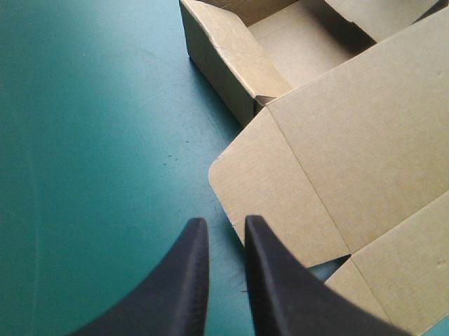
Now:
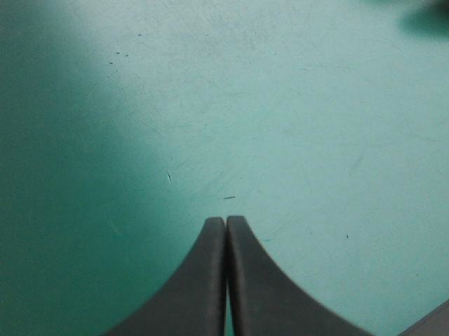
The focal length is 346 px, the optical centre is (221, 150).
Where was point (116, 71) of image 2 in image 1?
[167, 174]
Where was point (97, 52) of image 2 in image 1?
[154, 154]
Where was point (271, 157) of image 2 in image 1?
hidden
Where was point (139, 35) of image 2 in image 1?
[186, 143]
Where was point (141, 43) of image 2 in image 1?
[187, 150]
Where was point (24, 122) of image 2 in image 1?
[98, 209]
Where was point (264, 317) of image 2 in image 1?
on the gripper
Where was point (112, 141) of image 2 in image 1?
[163, 234]
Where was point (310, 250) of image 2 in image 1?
out of view
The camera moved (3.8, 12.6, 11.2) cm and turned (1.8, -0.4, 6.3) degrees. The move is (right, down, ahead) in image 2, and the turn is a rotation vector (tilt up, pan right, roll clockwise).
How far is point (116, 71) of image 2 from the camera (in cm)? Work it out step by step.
Match in image 1: (167, 174)
Lens distortion: small
Without the rotation = (167, 174) rotated by (-1.8, 0.4, -6.3) degrees = (173, 191)
Shift in y = 191 − 71 = 120 px
Pixels from centre = 191 − 150 = 41 px
Depth = (focal length × move down − pixels from centre × move ahead) / shift = (346 × 12.6 − 41 × 11.2) / 120 = (4359.6 − 459.2) / 120 = 3900.4 / 120 = 32.5 cm
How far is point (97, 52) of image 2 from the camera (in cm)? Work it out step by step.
Match in image 1: (154, 154)
Lens distortion: small
Without the rotation = (154, 154) rotated by (-1.8, 0.4, -6.3) degrees = (158, 172)
Shift in y = 172 − 52 = 120 px
Pixels from centre = 172 − 150 = 22 px
Depth = (focal length × move down − pixels from centre × move ahead) / shift = (346 × 12.6 − 22 × 11.2) / 120 = (4359.6 − 246.4) / 120 = 4113.2 / 120 = 34.3 cm
